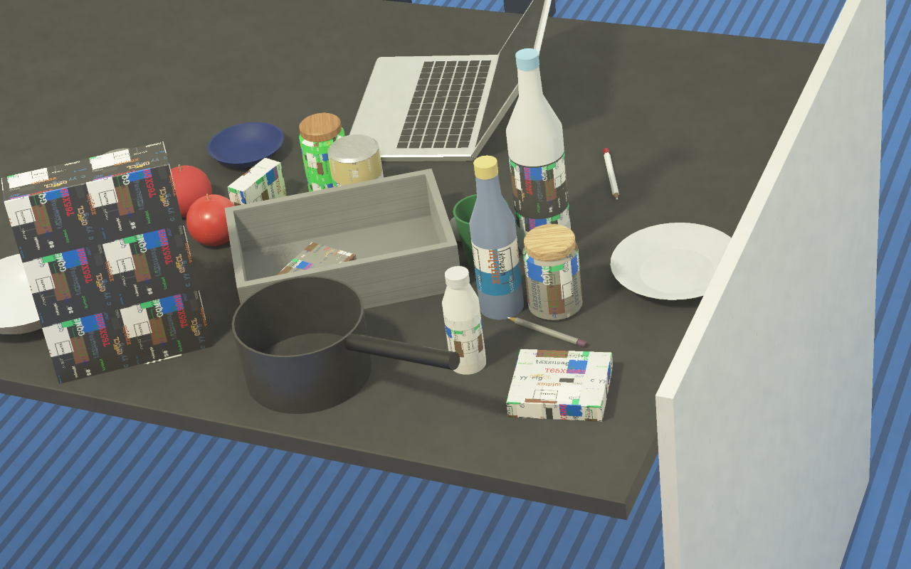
Which is further into the scene, the pencil at x=611, y=173 or the spot at x=324, y=36? The spot at x=324, y=36
What's the camera's distance to the spot at x=443, y=260? No need to be exact. Approx. 2.5 meters
I want to know how far the bottle at x=536, y=153 is from the pencil at x=611, y=173. No need to be exact. Approx. 0.3 meters
Which one's nearer, the spot at x=437, y=92 or the bottle at x=536, y=153? The bottle at x=536, y=153
